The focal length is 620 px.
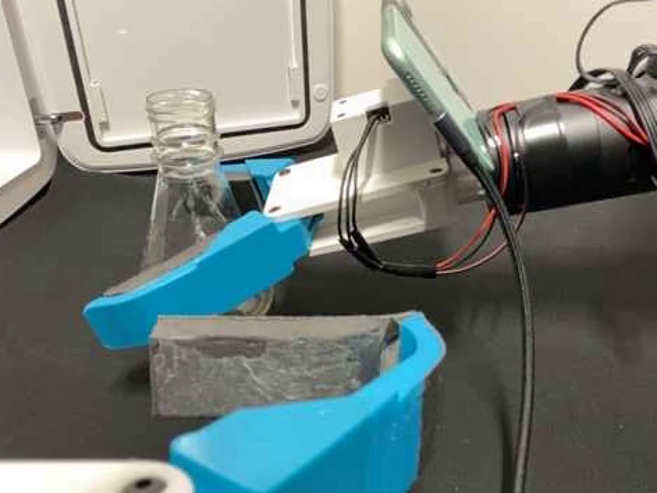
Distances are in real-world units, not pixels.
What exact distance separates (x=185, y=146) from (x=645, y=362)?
26.7cm

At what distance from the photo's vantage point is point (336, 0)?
696mm

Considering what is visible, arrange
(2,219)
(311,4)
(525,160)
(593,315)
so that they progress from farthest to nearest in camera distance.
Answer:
(311,4) → (2,219) → (593,315) → (525,160)

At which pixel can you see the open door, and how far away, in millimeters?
(190, 18), 568 millimeters

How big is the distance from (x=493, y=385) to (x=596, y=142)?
129mm

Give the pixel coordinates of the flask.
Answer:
(183, 144)

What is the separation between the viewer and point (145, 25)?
557mm

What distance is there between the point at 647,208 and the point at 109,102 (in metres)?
0.47

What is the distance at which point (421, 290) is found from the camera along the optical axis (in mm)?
403

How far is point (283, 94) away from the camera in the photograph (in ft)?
2.06

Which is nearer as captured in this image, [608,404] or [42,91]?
[608,404]

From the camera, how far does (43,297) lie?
0.41m

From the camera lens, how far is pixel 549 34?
2.131 ft

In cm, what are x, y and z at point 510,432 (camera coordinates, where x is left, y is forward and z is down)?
(-8.5, 29.1, 8.8)

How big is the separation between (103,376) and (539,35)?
545 mm

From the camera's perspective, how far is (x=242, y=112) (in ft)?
2.03

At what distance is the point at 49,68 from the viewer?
543 millimetres

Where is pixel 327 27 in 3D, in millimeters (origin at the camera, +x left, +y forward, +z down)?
(1, 618, -213)
